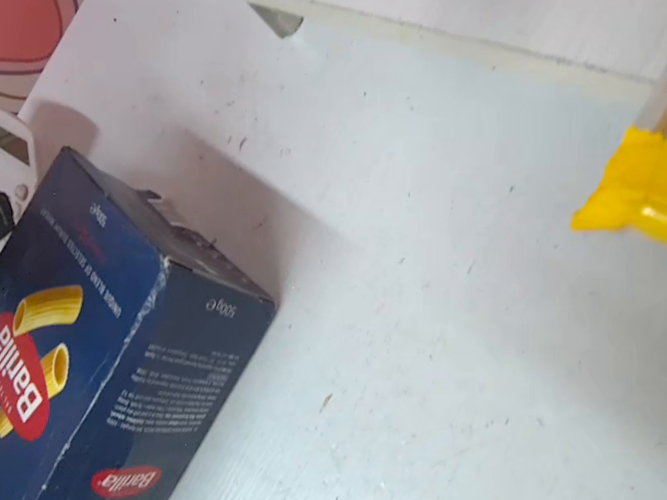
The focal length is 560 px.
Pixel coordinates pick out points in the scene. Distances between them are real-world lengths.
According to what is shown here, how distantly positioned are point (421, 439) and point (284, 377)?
0.256ft

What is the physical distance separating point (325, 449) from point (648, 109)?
0.613ft

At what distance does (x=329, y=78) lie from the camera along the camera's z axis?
12.79 inches

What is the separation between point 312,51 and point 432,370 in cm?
19.9

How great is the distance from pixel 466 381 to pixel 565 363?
40 mm

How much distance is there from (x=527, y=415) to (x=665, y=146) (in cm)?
11.9

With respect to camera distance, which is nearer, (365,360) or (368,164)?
(365,360)

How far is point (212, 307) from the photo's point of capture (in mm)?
258

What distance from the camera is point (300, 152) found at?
32.0 centimetres

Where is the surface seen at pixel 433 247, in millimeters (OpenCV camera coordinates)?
(46, -1, 257)

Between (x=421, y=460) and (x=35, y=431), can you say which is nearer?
(x=421, y=460)

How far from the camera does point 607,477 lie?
0.642ft

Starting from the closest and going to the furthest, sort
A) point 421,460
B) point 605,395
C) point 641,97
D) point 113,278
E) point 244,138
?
point 641,97 < point 605,395 < point 421,460 < point 113,278 < point 244,138

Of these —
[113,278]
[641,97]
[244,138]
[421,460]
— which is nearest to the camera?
[641,97]

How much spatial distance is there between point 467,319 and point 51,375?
0.193 metres

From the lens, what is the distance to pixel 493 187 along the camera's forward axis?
0.818 feet

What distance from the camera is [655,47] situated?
0.537 feet

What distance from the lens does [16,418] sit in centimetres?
27.4

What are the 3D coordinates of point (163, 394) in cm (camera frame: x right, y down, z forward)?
(-7.8, 6.2, 25.7)

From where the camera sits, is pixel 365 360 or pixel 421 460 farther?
pixel 365 360

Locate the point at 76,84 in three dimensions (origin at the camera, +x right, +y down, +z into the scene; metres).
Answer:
(-0.226, -0.137, 0.488)

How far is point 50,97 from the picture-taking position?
1.667 ft

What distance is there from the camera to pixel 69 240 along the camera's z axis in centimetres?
29.1
